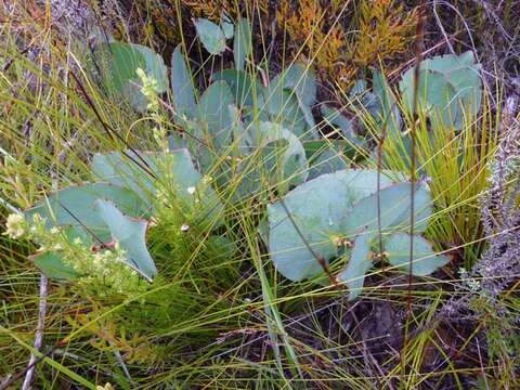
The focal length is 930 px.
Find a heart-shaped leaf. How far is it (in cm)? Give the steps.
Position in the image: (128, 237)
Edge pixels: (102, 199), (154, 275)
Apparent size = sqrt((154 - 102)^2 + (275 - 199)^2) = 92 px
True size ≈ 9.3 cm
Distance = focal length * true size / apparent size = 930 * 9.3 / 92 = 94.0 cm
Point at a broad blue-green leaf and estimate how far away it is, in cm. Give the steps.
Position in the image: (159, 167)
Edge pixels: (93, 158), (217, 195)
Apparent size = sqrt((217 - 93)^2 + (195 - 158)^2) = 129 px
True size ≈ 14.3 cm
Distance = focal length * true size / apparent size = 930 * 14.3 / 129 = 103.1 cm
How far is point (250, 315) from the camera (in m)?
1.024
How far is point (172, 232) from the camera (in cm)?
99.2
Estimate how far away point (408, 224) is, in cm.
98.3
